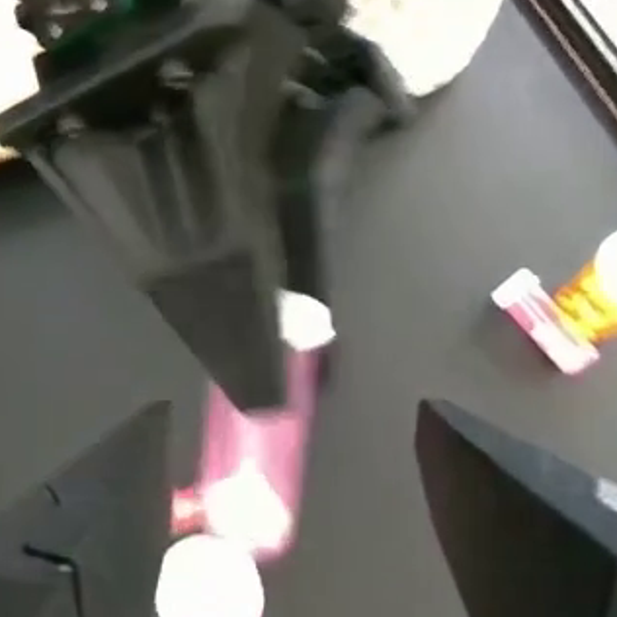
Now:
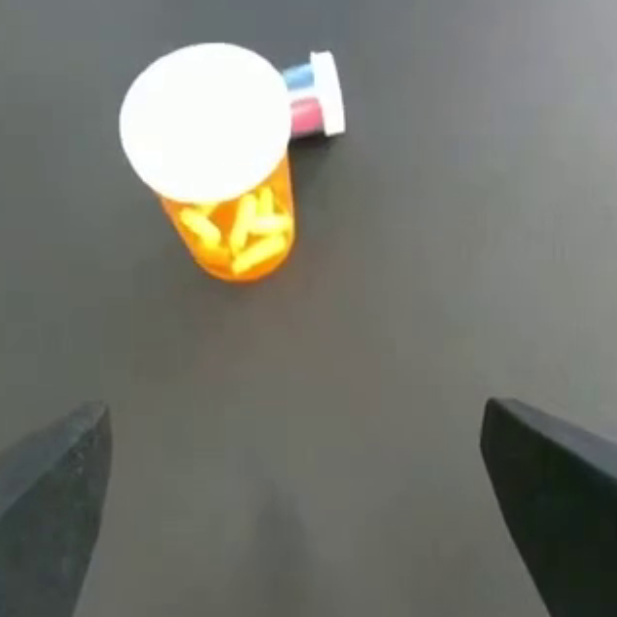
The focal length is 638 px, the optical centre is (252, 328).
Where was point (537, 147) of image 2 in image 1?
[391, 508]
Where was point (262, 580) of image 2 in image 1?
out of view
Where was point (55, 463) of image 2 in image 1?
on the gripper
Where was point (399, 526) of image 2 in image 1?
out of view
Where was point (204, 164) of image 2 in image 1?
out of view
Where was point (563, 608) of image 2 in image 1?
on the gripper
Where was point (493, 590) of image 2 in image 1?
out of view
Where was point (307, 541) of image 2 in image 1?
out of view
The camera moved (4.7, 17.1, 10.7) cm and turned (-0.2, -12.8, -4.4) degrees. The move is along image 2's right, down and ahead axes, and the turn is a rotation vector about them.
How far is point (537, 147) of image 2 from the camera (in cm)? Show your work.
In image 1: (391, 508)
Lens distortion: small
Corrected for the turn = (391, 508) rotated by (0.2, 12.8, 4.4) degrees = (534, 536)
Disparity in y = 536 - 147 = 389 px
Pixels from centre = 536 - 328 = 208 px
Depth = (focal length * move down - pixels from centre * move ahead) / disparity = (638 * 17.1 - 208 * 10.7) / 389 = (10909.8 - 2225.6) / 389 = 8684.2 / 389 = 22.3 cm
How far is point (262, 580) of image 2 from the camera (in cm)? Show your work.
In image 1: out of view, so can't triangulate
Depth ~ 18.5 cm
